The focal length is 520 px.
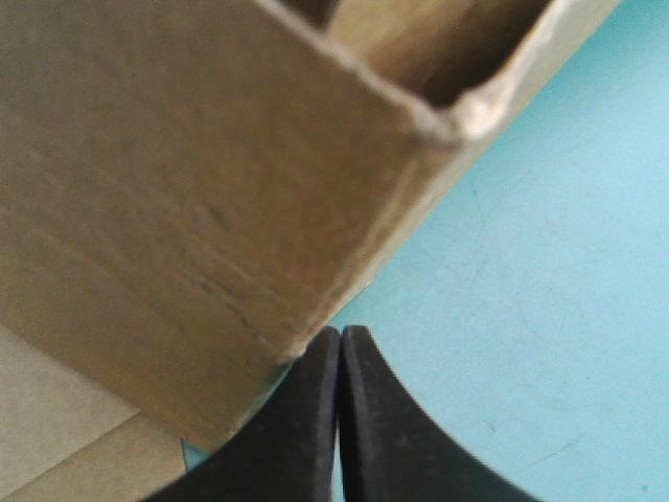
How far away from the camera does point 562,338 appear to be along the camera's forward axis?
10.04 inches

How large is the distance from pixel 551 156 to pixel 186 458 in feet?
0.813

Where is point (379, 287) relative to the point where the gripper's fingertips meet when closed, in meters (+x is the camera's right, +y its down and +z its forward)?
(0.021, -0.003, 0.124)

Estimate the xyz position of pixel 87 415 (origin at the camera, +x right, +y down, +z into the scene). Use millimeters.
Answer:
(-91, 70, 194)

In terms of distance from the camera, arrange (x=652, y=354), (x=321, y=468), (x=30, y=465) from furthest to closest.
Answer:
(x=652, y=354)
(x=30, y=465)
(x=321, y=468)

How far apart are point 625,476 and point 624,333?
0.223ft

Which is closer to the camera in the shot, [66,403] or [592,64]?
[66,403]

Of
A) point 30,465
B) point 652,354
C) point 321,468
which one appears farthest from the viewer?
point 652,354

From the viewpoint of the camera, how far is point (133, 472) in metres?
0.190

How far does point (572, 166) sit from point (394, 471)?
279mm

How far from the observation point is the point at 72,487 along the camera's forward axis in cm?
18.4

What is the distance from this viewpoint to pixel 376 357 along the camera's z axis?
4.02 inches

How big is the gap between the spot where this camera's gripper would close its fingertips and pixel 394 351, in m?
0.117

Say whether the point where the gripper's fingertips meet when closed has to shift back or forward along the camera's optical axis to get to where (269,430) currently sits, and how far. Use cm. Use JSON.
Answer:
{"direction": "back", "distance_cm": 4.6}

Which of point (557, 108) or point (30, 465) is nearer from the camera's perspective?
point (30, 465)

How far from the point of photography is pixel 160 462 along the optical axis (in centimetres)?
19.3

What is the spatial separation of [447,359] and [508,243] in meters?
0.074

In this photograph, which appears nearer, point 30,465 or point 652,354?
point 30,465

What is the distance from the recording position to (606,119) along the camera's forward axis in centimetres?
32.5

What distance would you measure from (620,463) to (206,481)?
23.6cm

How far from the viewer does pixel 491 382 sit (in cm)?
23.8

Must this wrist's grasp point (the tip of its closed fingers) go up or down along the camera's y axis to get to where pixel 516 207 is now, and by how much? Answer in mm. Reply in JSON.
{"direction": "up", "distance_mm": 43}

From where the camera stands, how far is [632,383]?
25.2 cm

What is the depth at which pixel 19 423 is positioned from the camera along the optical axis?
188mm

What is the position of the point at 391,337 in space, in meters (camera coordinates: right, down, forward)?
(0.027, 0.051, 0.236)

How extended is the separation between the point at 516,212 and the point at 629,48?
0.175 m

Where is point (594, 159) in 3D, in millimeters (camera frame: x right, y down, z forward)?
(155, -40, 309)
